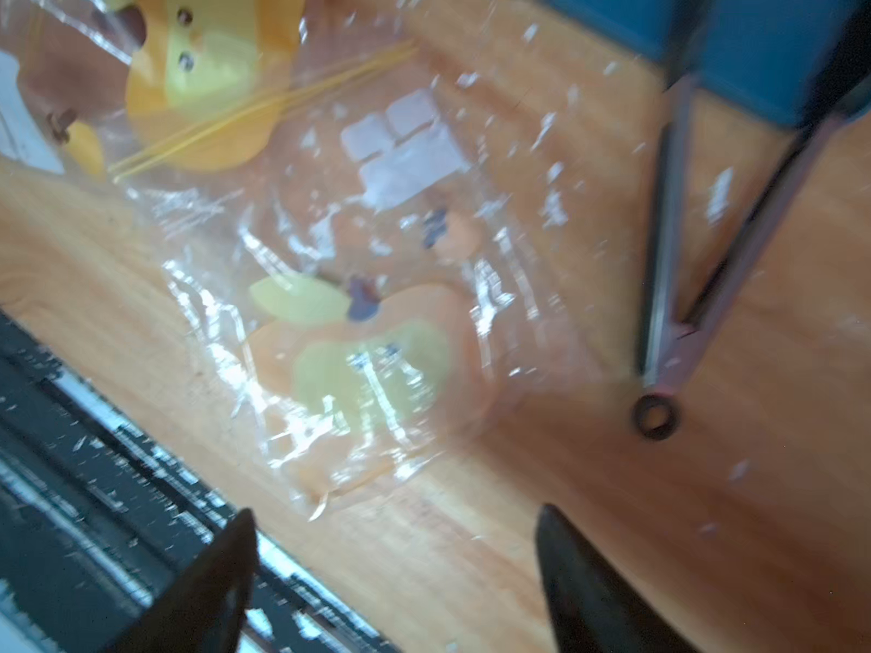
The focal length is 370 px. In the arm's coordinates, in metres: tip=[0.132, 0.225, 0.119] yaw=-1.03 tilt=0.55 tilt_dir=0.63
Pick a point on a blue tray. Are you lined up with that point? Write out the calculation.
Blue tray: at (772, 42)
Where the gripper would land: (412, 433)
Gap right in the image ≈ 0.202 m
Gap up in the image ≈ 0.208 m
Image right, in the arm's axes = (cos(yaw), sin(yaw)) = (cos(-1.03), sin(-1.03)) = (0.515, -0.857)
Image up, in the arm's axes = (-sin(yaw), cos(yaw)) = (0.857, 0.515)
Move = gap right × image right + gap up × image up = 0.202 × (0.515, -0.857) + 0.208 × (0.857, 0.515) = (0.282, -0.066) m
New position = tip + move = (0.132, 0.225) + (0.282, -0.066) = (0.414, 0.159) m
Length of the move = √(0.282² + (-0.066)²) = 0.290 m
Lined up (within 0.02 m)? 0.290 ≥ 0.02, so no
